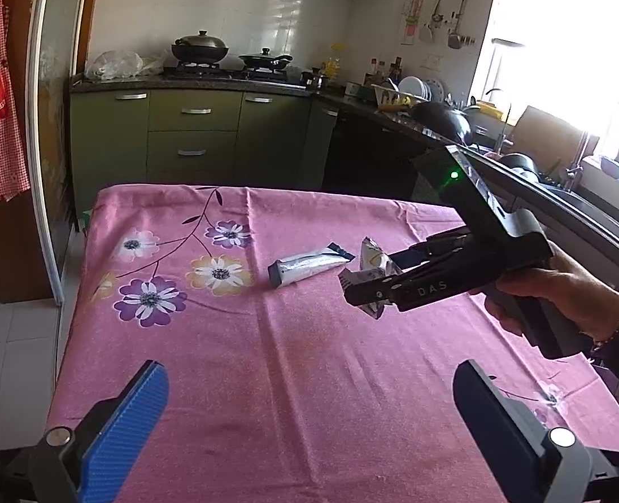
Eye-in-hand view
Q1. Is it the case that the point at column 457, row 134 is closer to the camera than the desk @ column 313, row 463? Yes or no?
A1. No

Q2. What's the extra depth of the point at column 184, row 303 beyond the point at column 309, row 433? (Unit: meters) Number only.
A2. 0.091

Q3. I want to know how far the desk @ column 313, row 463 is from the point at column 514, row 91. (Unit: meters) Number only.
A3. 1.792

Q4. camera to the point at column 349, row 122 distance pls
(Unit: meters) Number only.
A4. 1.519

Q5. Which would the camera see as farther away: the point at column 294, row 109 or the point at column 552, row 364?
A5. point at column 294, row 109

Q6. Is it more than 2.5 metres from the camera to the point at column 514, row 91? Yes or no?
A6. No

